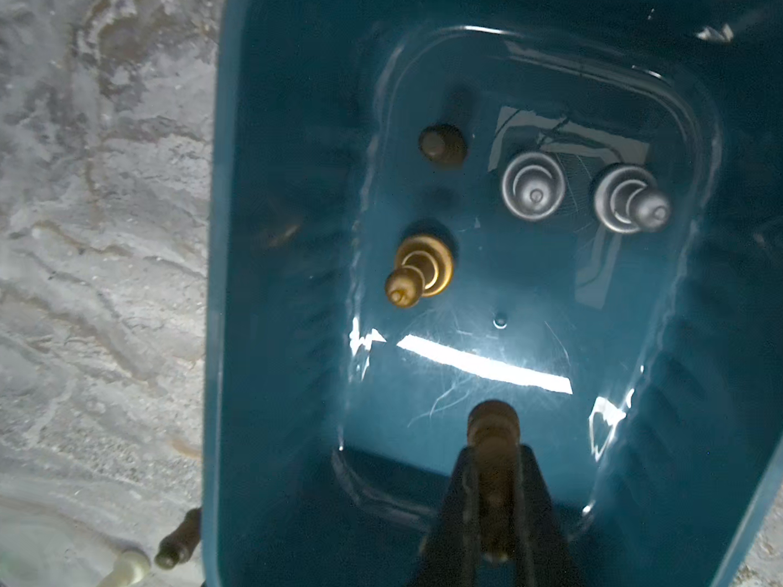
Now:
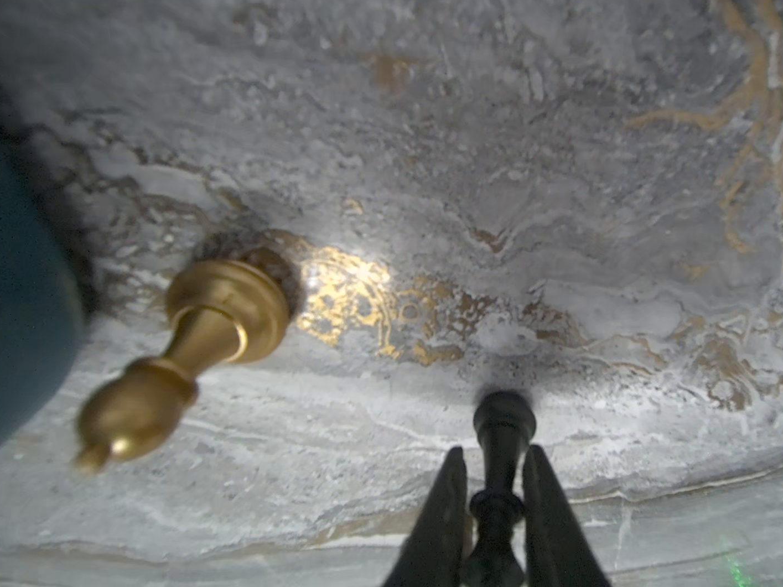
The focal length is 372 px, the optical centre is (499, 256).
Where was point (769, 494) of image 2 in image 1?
out of view
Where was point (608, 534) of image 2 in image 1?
out of view
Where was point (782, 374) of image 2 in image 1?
out of view
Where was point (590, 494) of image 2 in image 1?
out of view
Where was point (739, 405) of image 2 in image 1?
out of view
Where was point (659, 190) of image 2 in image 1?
out of view
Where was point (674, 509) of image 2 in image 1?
out of view
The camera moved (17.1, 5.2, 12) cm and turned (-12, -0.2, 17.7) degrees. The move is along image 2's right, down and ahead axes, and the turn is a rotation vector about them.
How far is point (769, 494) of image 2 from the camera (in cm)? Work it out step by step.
Same point in image 1: out of view, so can't triangulate
Depth by eye ≈ 13.7 cm
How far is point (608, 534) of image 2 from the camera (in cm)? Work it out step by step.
Same point in image 1: out of view, so can't triangulate
Depth by eye ≈ 14.1 cm
